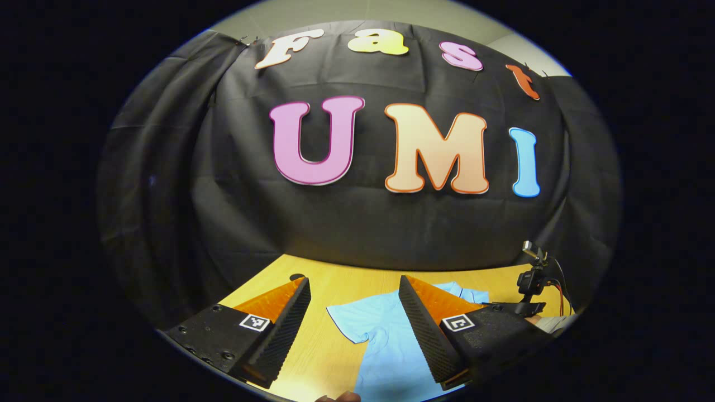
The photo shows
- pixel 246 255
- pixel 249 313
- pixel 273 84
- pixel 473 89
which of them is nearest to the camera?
pixel 249 313

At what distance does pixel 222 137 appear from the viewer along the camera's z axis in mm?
498

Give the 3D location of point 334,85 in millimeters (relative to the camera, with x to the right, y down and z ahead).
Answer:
(-75, -434, 460)

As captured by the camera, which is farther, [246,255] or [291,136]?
[246,255]

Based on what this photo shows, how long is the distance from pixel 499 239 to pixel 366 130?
0.590m

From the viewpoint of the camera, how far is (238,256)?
1.950 ft

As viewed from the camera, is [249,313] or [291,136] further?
[291,136]

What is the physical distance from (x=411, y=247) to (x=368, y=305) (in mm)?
243

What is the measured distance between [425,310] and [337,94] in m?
0.607

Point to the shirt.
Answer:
(385, 340)

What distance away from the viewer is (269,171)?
525mm

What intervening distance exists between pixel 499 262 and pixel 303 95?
0.967 metres

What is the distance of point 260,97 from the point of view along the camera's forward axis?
47.9 cm

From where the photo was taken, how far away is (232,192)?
0.545m

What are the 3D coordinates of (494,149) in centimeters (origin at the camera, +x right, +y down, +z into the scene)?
(43.3, -19.3, 41.9)

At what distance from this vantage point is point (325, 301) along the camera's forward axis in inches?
16.04

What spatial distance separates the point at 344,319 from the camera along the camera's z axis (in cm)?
34.2

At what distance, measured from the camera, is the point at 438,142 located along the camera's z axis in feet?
1.476
